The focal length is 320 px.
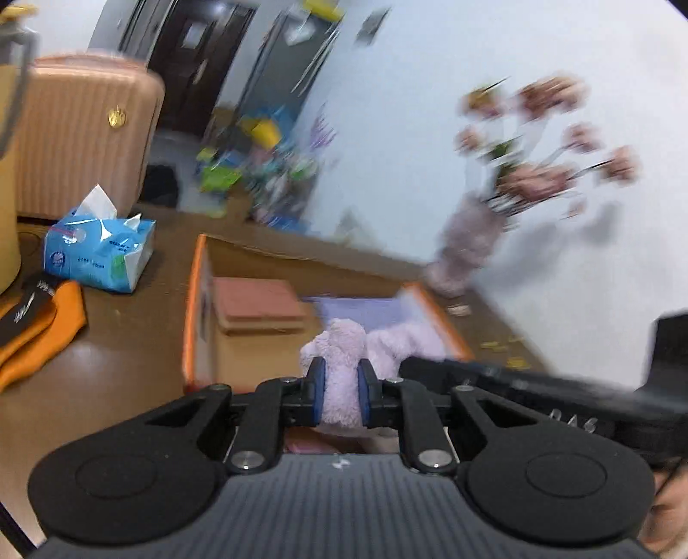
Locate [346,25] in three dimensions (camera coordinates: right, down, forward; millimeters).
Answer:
(32, -2238, 2074)

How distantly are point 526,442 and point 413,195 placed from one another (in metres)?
1.24

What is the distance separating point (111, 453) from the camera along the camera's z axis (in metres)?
0.05

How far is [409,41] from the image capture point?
132.5 cm

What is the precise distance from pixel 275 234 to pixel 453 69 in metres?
1.08

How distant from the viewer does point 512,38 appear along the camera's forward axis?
77.6 cm

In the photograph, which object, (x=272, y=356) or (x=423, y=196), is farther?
(x=423, y=196)

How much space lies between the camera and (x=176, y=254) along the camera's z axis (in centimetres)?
41.8

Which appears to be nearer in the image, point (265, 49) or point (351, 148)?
point (351, 148)

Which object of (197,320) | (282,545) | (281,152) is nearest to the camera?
(282,545)

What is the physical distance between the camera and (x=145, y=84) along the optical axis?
0.957 ft

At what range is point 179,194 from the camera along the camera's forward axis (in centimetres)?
98.3

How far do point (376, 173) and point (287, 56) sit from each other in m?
1.79

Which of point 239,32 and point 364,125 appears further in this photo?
point 239,32

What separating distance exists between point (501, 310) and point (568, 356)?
240 mm

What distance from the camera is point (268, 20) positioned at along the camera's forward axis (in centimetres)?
305.5

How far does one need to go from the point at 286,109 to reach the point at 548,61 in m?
2.39

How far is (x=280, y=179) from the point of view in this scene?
1987mm

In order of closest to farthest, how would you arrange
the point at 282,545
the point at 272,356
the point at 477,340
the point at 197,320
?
the point at 282,545 < the point at 197,320 < the point at 272,356 < the point at 477,340

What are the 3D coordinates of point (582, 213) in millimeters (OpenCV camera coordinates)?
(589, -180, 614)

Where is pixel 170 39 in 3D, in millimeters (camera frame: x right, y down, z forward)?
(-2235, -3213, 2772)

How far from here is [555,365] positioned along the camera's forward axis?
641 millimetres

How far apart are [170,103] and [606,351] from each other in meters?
4.82
